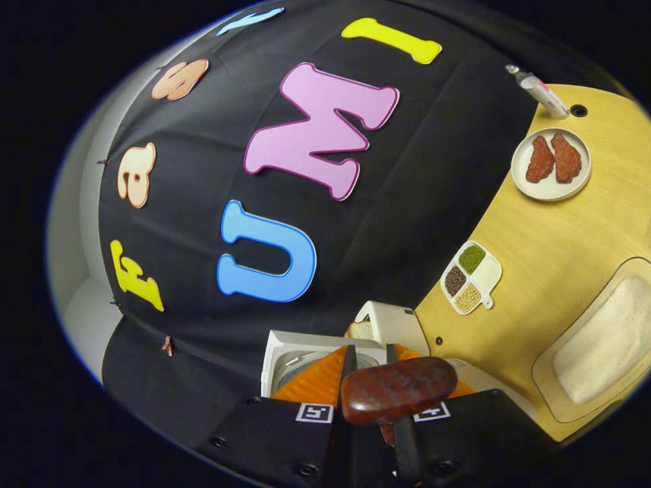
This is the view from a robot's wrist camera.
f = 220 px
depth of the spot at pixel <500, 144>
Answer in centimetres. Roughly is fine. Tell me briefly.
The spot at pixel <500, 144> lies at roughly 41cm from the camera.
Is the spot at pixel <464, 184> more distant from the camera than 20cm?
yes
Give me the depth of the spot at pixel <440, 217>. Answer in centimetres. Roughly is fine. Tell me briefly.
Looking through the camera, the spot at pixel <440, 217> is about 53cm away.
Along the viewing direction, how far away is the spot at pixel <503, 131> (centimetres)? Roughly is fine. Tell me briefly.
The spot at pixel <503, 131> lies at roughly 39cm from the camera.
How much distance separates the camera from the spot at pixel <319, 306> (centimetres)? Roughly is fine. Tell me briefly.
From the lens, the spot at pixel <319, 306> is about 65cm away.
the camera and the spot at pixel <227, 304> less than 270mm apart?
no
